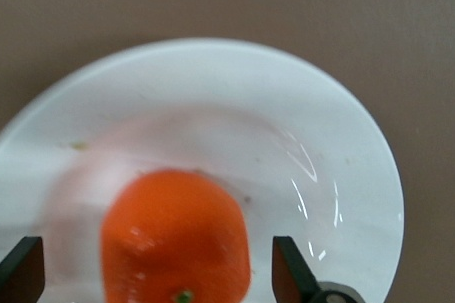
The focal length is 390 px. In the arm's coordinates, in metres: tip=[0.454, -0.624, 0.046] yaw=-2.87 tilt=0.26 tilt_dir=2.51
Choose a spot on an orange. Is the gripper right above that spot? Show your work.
Orange: at (175, 249)
Going straight down, the gripper lands at: (158, 244)
Error right in the image ≈ 0.006 m
Error up in the image ≈ 0.002 m
Image right, in the arm's axes = (cos(yaw), sin(yaw)) = (cos(-2.87), sin(-2.87)) = (-0.963, -0.268)
Image up, in the arm's axes = (-sin(yaw), cos(yaw)) = (0.268, -0.963)
Move = error right * image right + error up * image up = 0.006 * (-0.963, -0.268) + 0.002 * (0.268, -0.963) = (-0.005, -0.004) m
Goal = tip + move = (0.454, -0.624) + (-0.005, -0.004) = (0.449, -0.628) m
Distance to move = sqrt((-0.005)^2 + (-0.004)^2) = 0.006 m
Lined up (within 0.02 m)? 0.006 < 0.02, so yes
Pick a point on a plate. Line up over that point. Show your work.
Plate: at (260, 114)
Going straight down, the gripper lands at: (158, 244)
Error right in the image ≈ 0.055 m
Error up in the image ≈ 0.043 m
Image right, in the arm's axes = (cos(yaw), sin(yaw)) = (cos(-2.87), sin(-2.87)) = (-0.963, -0.268)
Image up, in the arm's axes = (-sin(yaw), cos(yaw)) = (0.268, -0.963)
Move = error right * image right + error up * image up = 0.055 * (-0.963, -0.268) + 0.043 * (0.268, -0.963) = (-0.041, -0.056) m
Goal = tip + move = (0.454, -0.624) + (-0.041, -0.056) = (0.413, -0.680) m
Distance to move = sqrt((-0.041)^2 + (-0.056)^2) = 0.069 m
Lined up before the move (within 0.02 m)? 0.069 >= 0.02, so no
